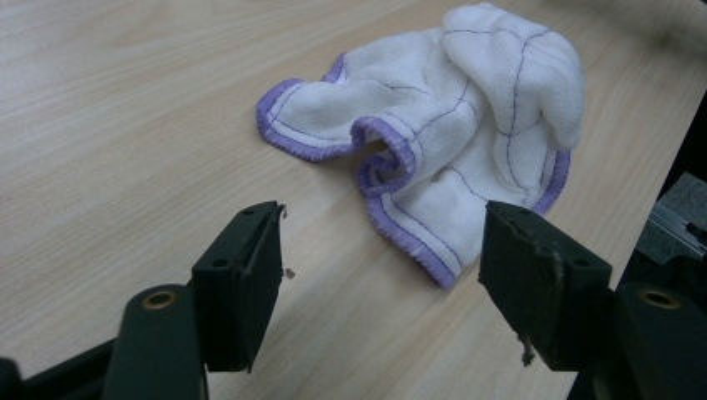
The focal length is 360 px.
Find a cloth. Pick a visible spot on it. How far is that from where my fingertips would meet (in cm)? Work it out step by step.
Where the fingertips would meet: at (384, 224), depth ≈ 11.4 cm
Cloth: at (454, 125), depth ≈ 15.0 cm
Ahead = object depth - fingertip depth = 15.0 - 11.4 = 3.6 cm
Right of the fingertips ≈ 3.2 cm
Down from the fingertips ≈ -3.8 cm
Straight-line distance = sqrt(ahead^2 + right^2 + down^2) = sqrt(3.6^2 + 3.2^2 + (-3.8)^2) = 6.1 cm
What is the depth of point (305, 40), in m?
0.207
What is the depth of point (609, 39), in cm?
29.5
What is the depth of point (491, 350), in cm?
13.0
